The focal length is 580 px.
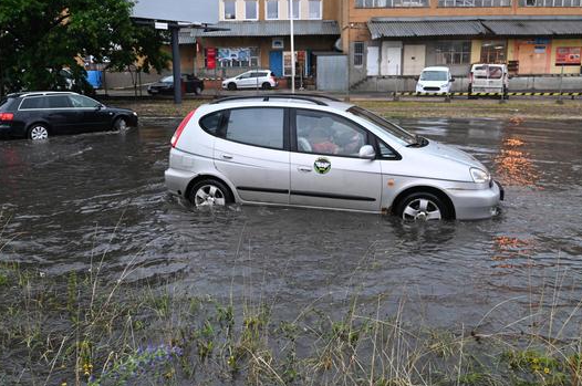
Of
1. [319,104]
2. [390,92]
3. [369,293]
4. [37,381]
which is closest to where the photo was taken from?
[37,381]

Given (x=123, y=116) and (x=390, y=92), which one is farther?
(x=390, y=92)

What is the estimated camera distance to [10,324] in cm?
445

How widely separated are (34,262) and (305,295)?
9.83ft

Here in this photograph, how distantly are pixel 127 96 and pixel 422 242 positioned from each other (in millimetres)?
31386

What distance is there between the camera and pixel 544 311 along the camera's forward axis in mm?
4923

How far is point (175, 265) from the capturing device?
19.7ft

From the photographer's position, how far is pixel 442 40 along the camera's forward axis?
44.2 metres

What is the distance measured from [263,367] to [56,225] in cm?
483

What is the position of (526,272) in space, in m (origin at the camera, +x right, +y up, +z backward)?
(2.33, -0.79, -5.85)

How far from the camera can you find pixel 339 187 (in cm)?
741

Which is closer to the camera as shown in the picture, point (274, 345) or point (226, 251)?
point (274, 345)

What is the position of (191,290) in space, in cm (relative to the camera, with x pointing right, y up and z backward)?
(-91, -89, -534)

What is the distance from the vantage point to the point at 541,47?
4506cm

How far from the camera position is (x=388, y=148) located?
7.34 m

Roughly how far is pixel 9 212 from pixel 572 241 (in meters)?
7.42

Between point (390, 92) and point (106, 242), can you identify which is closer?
point (106, 242)

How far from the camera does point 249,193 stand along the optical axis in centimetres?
783

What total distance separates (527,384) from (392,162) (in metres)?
3.94

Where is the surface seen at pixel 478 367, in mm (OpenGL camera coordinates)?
(1247, -1163, -3940)

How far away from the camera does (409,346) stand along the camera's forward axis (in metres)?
4.21

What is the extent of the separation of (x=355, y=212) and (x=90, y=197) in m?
4.35

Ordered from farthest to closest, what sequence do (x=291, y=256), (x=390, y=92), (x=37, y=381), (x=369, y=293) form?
(x=390, y=92), (x=291, y=256), (x=369, y=293), (x=37, y=381)
